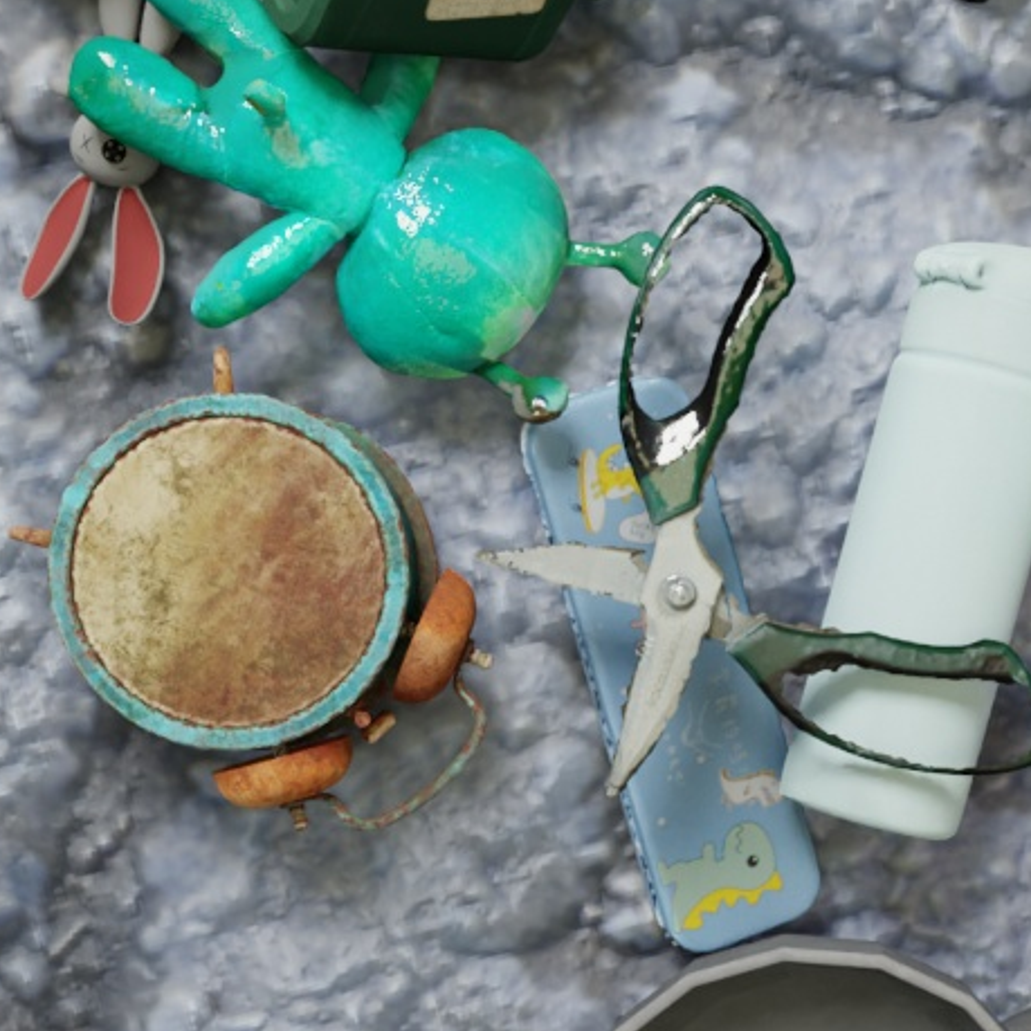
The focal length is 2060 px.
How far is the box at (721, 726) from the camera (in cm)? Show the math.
Endpoints: (591, 388), (747, 940)
Real span ≈ 20.5 cm
Span in pixels = √((747 − 591)² + (940 − 388)²) = 574 px
Depth = focal length × real span / span in pixels = 2060 × 20.5 / 574 = 73.6 cm
